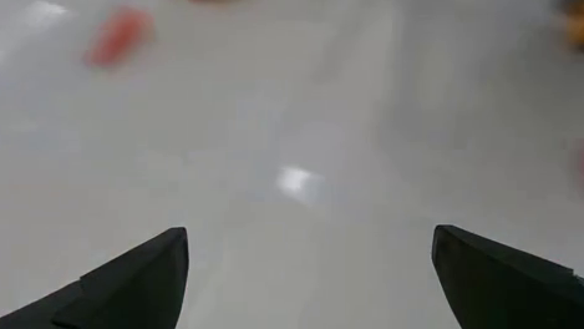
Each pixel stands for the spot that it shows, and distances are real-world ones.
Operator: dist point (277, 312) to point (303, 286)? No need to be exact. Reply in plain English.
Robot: It comes to 20 millimeters.
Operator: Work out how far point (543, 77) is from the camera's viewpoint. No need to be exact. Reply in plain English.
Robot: Approximately 337 millimeters.
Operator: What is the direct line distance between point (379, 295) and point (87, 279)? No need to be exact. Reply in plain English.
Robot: The distance is about 173 millimeters.
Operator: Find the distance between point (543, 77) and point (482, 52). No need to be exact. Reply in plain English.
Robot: I get 51 millimeters.
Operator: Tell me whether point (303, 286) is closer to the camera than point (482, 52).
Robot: Yes
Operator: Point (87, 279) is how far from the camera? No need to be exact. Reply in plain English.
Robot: 72 millimeters.
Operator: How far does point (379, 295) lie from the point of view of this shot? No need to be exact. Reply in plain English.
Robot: Maybe 215 millimeters.
